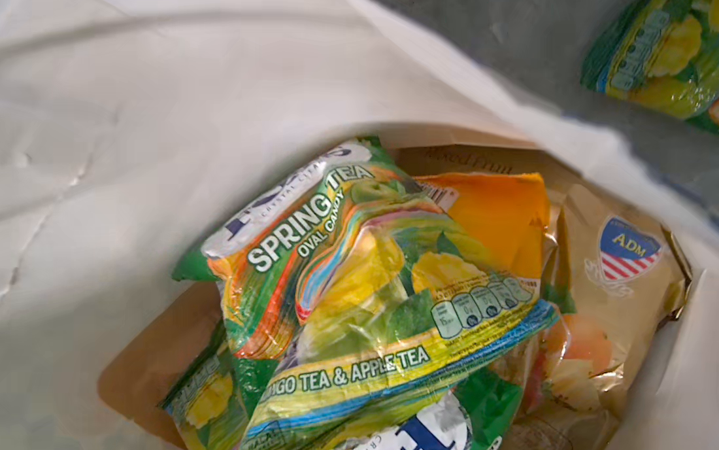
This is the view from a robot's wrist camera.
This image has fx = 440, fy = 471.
From the viewpoint of this photo, the surface at column 646, row 254 is 22 centimeters away.
Measured from the camera, the closer of the surface at column 419, row 220 and the surface at column 317, row 142 is the surface at column 419, row 220.
Of the surface at column 321, row 130 and the surface at column 462, row 372, the one nearer the lens is the surface at column 462, row 372.
The direct distance between the surface at column 646, row 254 and the surface at column 321, row 130 works out to 18 centimeters.
From the lens, the surface at column 177, row 76 is about 14 centimeters away.
From the lens, the surface at column 555, row 277 is about 23 centimeters away.
distance from the surface at column 177, row 76 to the surface at column 462, row 372 is roughly 13 centimeters
